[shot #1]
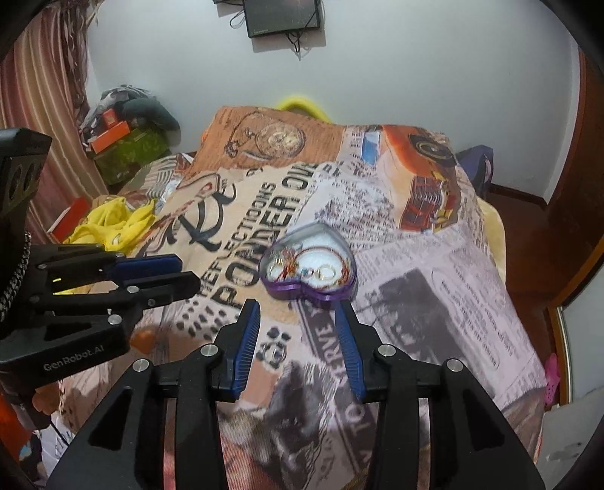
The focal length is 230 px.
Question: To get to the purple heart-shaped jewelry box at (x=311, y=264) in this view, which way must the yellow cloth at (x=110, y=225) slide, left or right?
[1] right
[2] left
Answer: [1]

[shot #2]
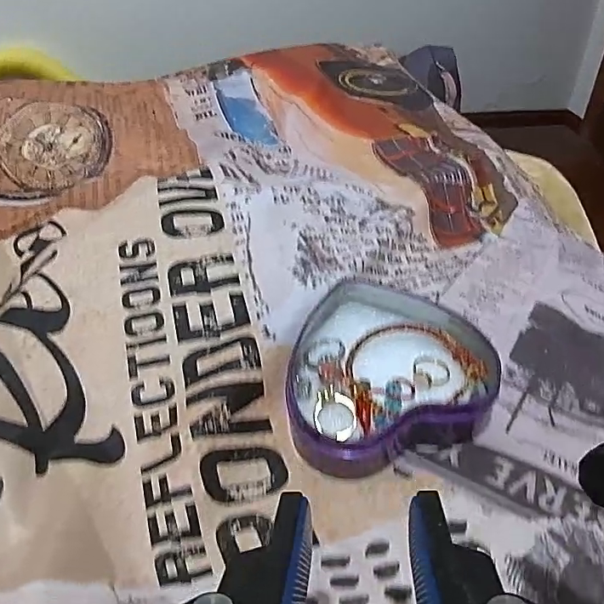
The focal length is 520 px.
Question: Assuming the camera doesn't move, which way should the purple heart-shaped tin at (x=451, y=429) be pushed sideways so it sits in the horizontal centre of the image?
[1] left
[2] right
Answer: [1]

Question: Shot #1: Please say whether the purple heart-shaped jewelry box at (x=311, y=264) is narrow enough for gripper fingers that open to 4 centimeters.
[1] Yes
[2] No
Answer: [2]

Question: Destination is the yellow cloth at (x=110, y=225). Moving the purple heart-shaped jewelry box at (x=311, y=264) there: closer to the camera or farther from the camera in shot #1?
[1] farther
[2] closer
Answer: [1]

